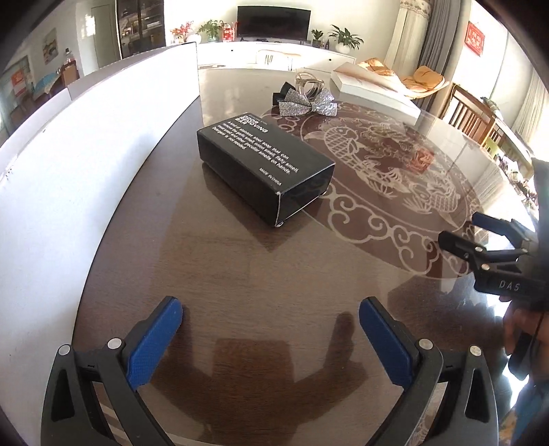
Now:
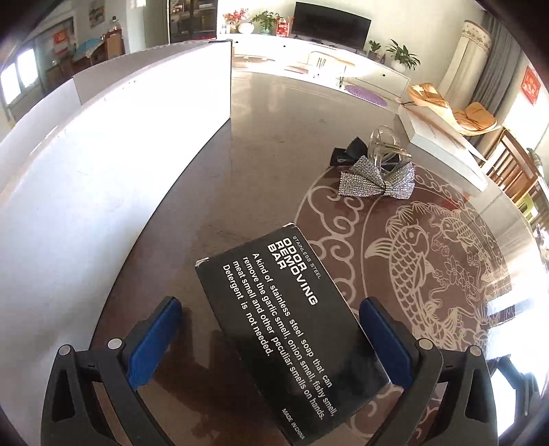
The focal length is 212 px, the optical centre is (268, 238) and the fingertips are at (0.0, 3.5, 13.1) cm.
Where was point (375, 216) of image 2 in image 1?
[309, 123]
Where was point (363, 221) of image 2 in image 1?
[300, 125]
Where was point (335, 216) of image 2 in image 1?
[280, 124]
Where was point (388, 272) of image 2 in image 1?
[325, 145]
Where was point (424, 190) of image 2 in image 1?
[352, 113]
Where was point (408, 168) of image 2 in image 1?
[326, 92]
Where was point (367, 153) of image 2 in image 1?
[293, 88]
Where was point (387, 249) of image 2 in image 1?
[321, 136]
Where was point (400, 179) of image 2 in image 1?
[321, 100]
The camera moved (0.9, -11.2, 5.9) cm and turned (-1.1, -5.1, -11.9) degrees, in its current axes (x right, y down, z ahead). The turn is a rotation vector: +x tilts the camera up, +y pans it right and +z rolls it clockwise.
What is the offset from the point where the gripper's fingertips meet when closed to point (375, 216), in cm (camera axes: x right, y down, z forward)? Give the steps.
In image 1: (309, 123)
Lens distortion: too large to triangulate
Depth by eye ≈ 16.1 cm
Right of the camera ≈ 8.9 cm
Down from the camera ≈ -1.8 cm
Offset = (right, down, depth) - fingertips = (8.9, -1.8, 16.1) - (0.0, 3.5, 13.1) = (8.9, -5.3, 3.0) cm
Would the fingertips close on that exact spot? no
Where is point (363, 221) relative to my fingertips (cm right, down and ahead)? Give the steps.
In image 1: (300, 125)
Lens distortion: too large to triangulate
Depth by eye ≈ 15.7 cm
Right of the camera ≈ 7.5 cm
Down from the camera ≈ -1.3 cm
Offset = (right, down, depth) - fingertips = (7.5, -1.3, 15.7) - (0.0, 3.5, 13.1) = (7.5, -4.8, 2.6) cm
Would the fingertips close on that exact spot? no
